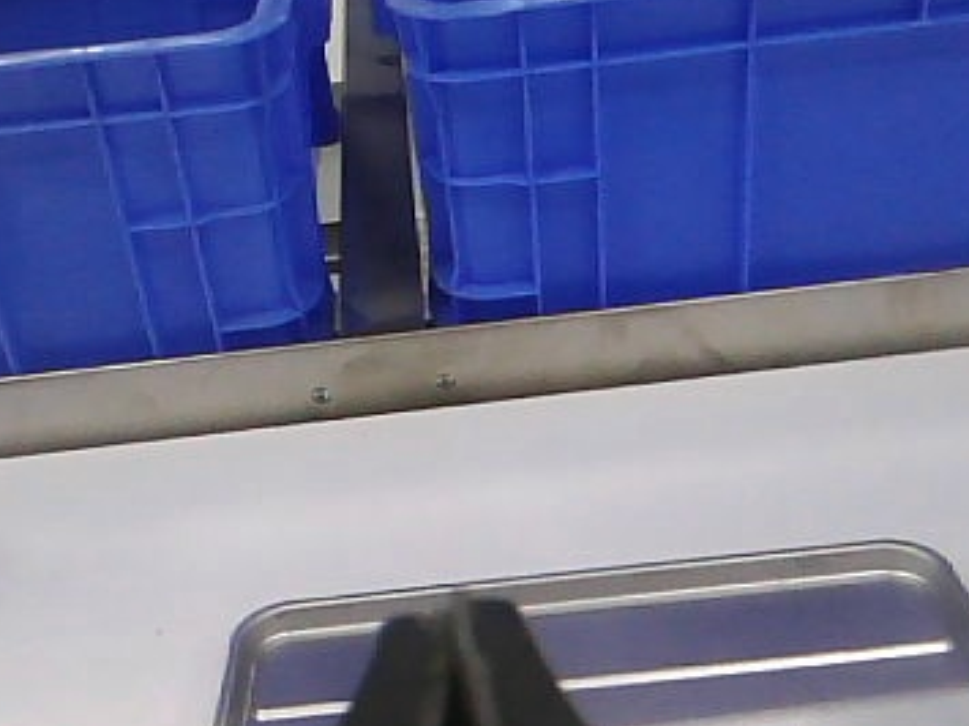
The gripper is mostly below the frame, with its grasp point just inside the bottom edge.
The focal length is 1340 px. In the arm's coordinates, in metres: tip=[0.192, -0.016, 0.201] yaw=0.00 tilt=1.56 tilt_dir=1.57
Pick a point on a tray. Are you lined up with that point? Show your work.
Tray: at (656, 702)
Spot straight below the gripper: below the image
Gap right in the image ~ 0.044 m
Gap up in the image ~ 0.243 m
Image right, in the arm's axes = (cos(yaw), sin(yaw)) = (cos(0.00), sin(0.00)) = (1.000, 0.000)
Image up, in the arm's axes = (-sin(yaw), cos(yaw)) = (0.000, 1.000)
Move = gap right * image right + gap up * image up = 0.044 * (1.000, 0.000) + 0.243 * (0.000, 1.000) = (0.044, 0.243) m
New position = tip + move = (0.192, -0.016) + (0.044, 0.243) = (0.236, 0.227) m
Length of the move = sqrt(0.044**2 + 0.243**2) = 0.247 m
Lined up (within 0.02 m)? 0.247 >= 0.02, so no
